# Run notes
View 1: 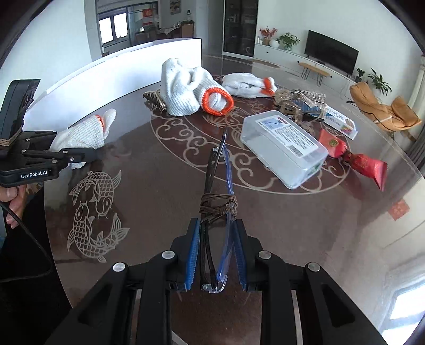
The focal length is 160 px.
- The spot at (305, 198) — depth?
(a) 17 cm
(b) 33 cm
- a
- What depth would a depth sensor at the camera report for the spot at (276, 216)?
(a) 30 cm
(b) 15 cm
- b
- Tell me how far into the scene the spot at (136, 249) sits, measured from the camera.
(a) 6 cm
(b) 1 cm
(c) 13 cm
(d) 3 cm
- c
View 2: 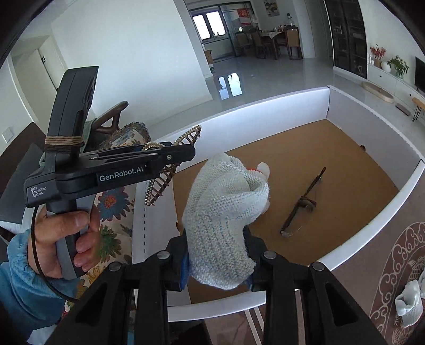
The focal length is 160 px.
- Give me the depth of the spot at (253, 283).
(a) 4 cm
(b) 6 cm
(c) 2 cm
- b
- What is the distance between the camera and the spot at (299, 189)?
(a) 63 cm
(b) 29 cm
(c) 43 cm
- b
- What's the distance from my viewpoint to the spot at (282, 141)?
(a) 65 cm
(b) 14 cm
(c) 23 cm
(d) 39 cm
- d
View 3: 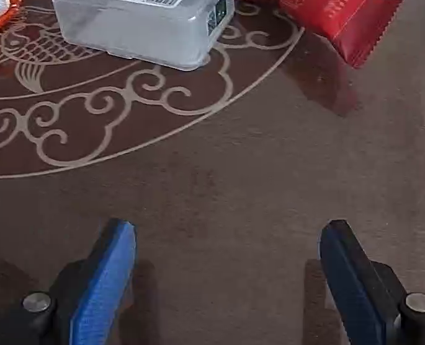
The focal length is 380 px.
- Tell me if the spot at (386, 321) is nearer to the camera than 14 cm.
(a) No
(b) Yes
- b
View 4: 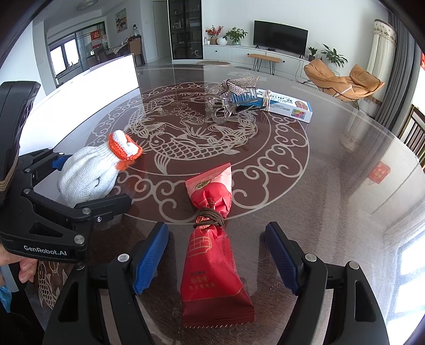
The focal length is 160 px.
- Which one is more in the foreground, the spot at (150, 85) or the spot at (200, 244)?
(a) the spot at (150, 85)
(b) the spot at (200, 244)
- b
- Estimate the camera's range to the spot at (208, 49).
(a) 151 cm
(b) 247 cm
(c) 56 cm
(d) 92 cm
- b
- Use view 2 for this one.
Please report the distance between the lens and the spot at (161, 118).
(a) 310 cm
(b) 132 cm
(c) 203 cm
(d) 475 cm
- c
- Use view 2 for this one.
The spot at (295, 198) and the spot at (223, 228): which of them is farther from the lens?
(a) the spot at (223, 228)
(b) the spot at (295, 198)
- b
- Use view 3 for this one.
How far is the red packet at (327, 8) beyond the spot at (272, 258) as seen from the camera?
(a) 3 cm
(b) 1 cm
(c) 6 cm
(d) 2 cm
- a
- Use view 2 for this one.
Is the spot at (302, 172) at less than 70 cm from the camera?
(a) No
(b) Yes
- b
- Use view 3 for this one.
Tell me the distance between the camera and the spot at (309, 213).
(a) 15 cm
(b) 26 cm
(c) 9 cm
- a
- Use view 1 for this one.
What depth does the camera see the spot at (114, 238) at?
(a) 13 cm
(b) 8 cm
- a
